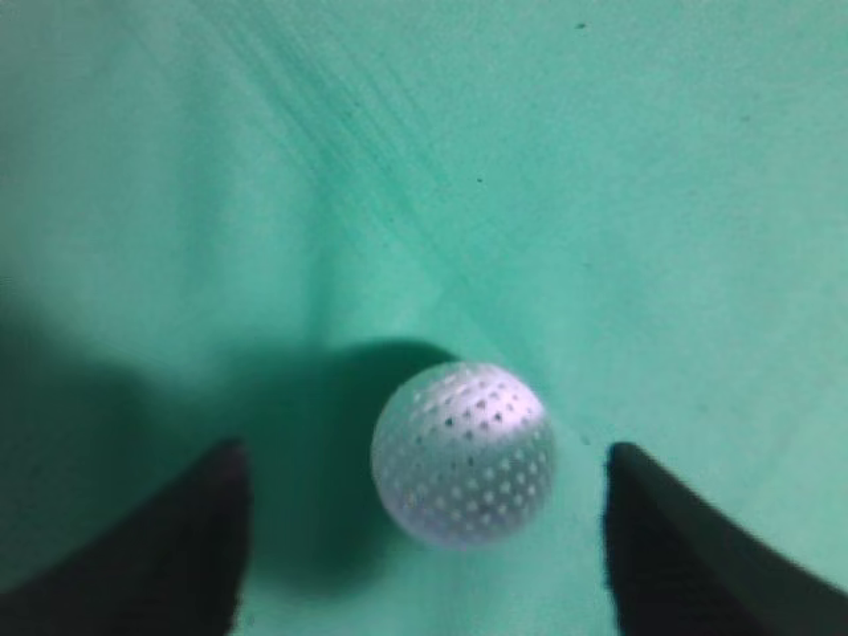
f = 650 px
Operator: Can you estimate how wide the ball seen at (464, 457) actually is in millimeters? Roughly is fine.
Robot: approximately 41 millimetres
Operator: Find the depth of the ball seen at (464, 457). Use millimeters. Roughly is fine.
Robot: approximately 135 millimetres
